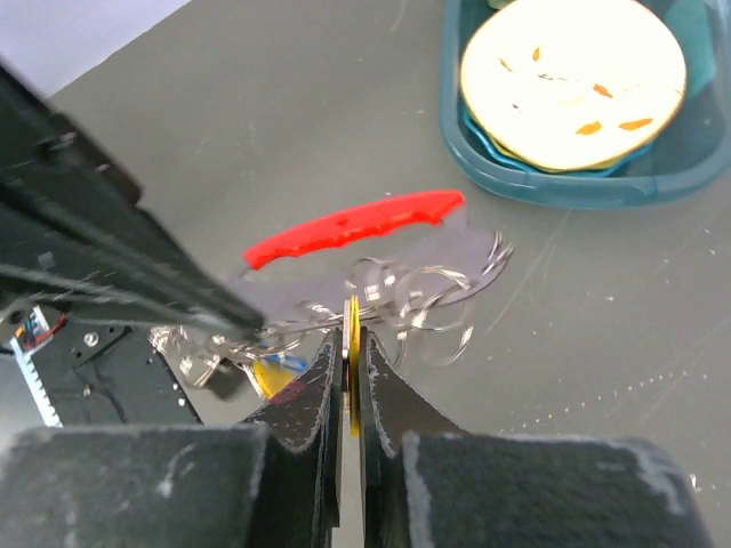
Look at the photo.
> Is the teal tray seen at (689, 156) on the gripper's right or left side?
My answer: right.
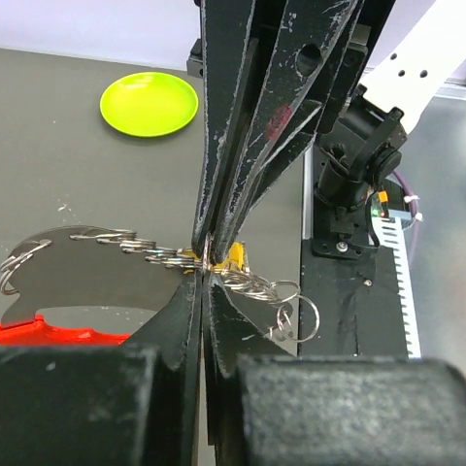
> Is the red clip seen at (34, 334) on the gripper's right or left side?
My answer: left.
